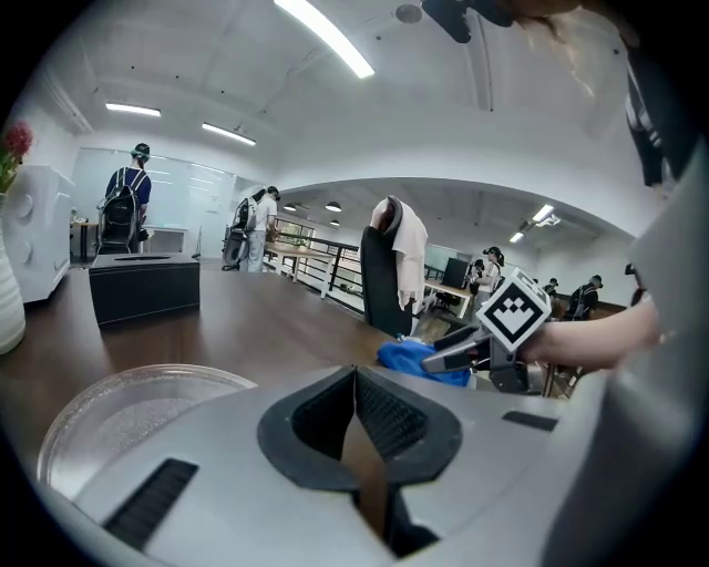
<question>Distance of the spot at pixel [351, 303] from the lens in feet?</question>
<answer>Approx. 9.8 feet</answer>
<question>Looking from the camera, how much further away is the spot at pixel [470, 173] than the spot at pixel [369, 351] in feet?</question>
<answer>Approx. 4.4 feet</answer>
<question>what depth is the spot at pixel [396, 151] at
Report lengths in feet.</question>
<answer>Approx. 7.3 feet</answer>
